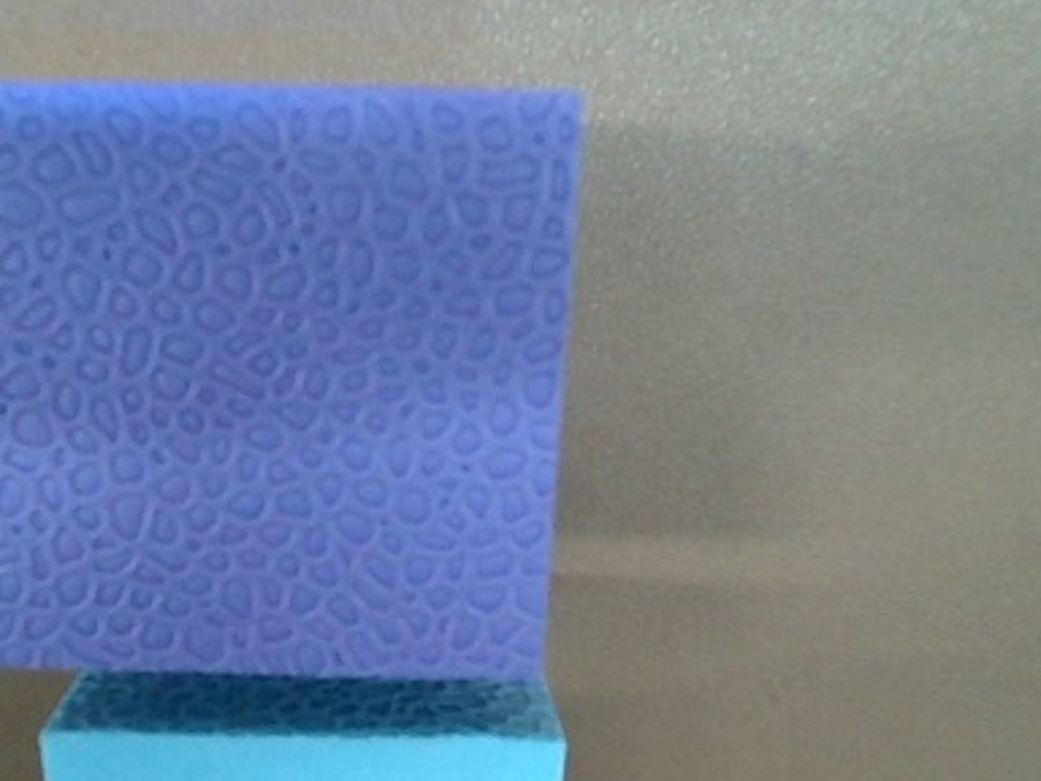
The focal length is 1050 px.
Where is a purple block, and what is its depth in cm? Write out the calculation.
Pixel: (256, 313)
Edges: (249, 669), (256, 86)
Apparent size = sqrt((256 - 249)^2 + (669 - 86)^2) = 583 px
Physical size: about 5.6 cm
Distance from the camera = focal length * physical size / apparent size = 1050 * 5.6 / 583 = 10.1 cm
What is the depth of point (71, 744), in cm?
11.7
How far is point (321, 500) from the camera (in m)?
0.10
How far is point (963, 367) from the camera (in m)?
0.16
